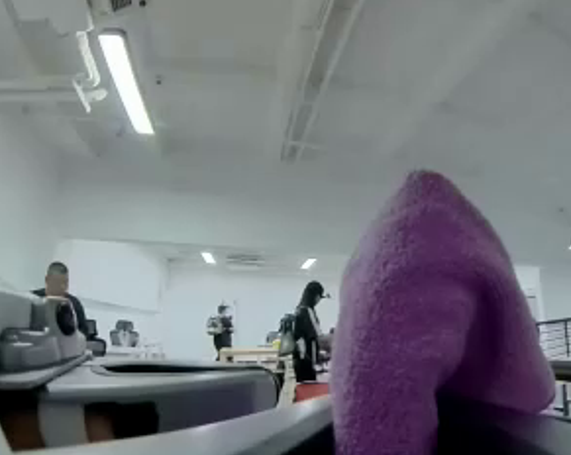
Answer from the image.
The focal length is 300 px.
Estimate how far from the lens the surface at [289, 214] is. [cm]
405.4 cm
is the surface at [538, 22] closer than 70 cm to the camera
no
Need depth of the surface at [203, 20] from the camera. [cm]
229.7 cm
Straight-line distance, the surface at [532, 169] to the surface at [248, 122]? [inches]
161.0 in
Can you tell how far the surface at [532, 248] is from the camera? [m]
4.163 m
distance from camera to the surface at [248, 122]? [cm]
346.6 cm
